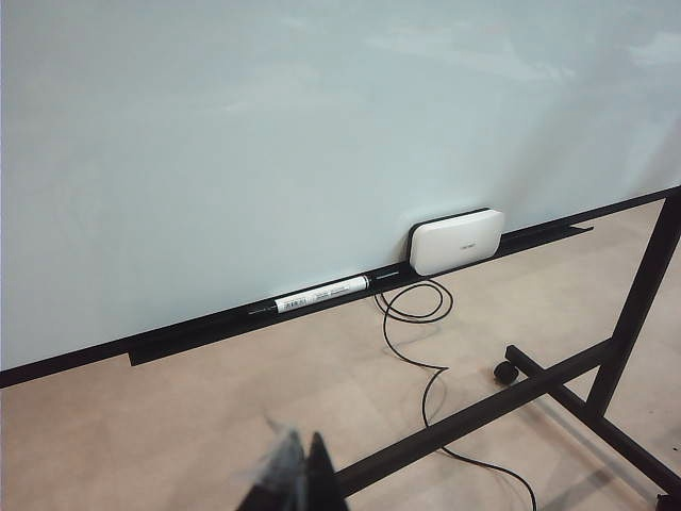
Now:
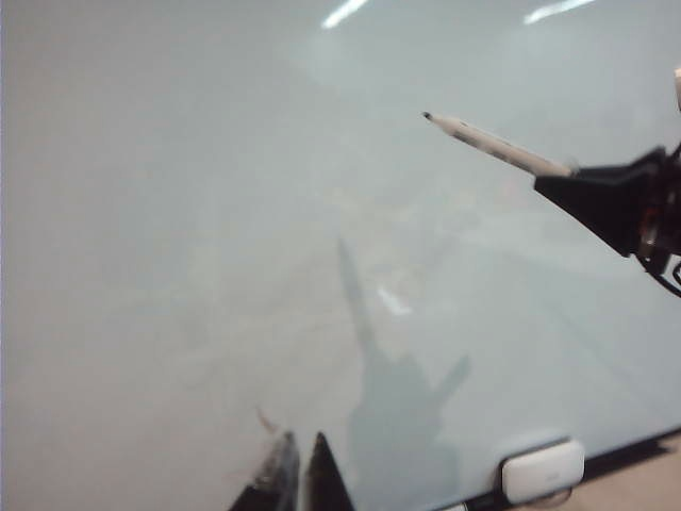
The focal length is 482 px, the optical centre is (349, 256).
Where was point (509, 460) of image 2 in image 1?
[420, 225]
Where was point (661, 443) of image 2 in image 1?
[575, 223]
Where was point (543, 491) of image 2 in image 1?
[455, 261]
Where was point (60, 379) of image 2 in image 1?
out of view
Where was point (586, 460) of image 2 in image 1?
[502, 233]
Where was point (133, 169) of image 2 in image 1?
out of view
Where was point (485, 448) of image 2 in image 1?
[395, 210]
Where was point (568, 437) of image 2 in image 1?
[486, 207]
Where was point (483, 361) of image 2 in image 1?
[405, 87]
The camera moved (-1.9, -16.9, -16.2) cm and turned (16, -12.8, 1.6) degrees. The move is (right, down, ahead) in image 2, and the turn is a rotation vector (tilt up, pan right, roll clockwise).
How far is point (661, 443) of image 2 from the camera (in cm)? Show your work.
Match in image 1: (575, 223)
Lens distortion: small
Corrected for the turn = (575, 223) rotated by (-16, 12.8, -1.6) degrees = (732, 356)
Shift in y = 356 - 443 = -87 px
Pixels from centre = 356 - 256 = 100 px
Depth = (focal length * move down - pixels from centre * move ahead) / shift = (482 * (-16.9) - 100 * (-16.2)) / (-87) = (-8145.8 - (-1620)) / (-87) = -6525.8 / (-87) = 75.0 cm
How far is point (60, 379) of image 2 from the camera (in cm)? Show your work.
Match in image 1: out of view, so can't triangulate
Depth by eye: about 46.8 cm
